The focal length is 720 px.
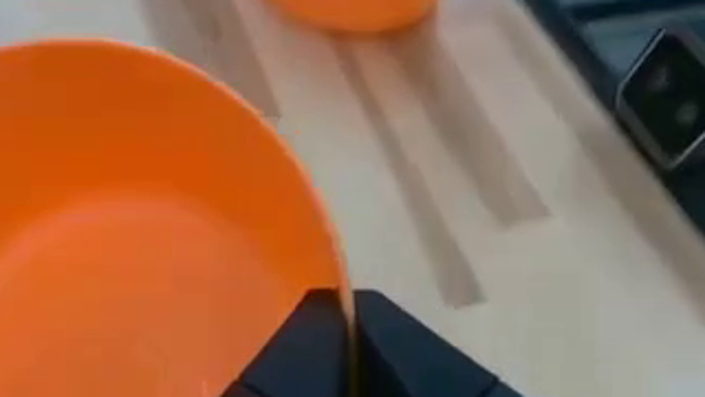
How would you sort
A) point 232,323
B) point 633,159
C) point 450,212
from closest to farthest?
point 232,323
point 450,212
point 633,159

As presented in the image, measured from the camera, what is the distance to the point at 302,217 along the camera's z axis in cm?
11.6

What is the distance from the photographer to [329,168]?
0.940 ft

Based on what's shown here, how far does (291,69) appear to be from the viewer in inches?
12.48

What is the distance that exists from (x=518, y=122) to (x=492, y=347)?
0.364 ft

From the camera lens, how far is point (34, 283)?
0.147 meters

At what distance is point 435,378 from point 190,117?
74 mm

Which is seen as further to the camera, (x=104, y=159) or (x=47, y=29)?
(x=47, y=29)

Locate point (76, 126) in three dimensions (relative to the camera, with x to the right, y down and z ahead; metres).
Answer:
(-0.056, -0.015, 0.140)

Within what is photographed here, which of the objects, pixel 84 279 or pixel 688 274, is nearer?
pixel 84 279

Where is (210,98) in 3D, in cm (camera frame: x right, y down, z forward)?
(-2.5, -1.7, 12.2)

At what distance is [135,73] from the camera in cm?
12.8

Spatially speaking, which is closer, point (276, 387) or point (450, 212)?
point (276, 387)

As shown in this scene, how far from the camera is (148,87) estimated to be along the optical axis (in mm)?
129

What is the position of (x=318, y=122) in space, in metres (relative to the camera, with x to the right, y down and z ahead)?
(-0.015, -0.032, 0.300)

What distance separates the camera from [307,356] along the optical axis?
0.266 feet

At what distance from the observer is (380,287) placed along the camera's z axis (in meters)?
0.258

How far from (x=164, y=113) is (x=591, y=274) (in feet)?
0.643

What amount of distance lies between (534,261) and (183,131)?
17.8 centimetres

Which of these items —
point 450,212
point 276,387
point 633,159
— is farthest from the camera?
point 633,159

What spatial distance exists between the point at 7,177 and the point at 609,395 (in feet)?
0.664

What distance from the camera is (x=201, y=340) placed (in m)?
0.138
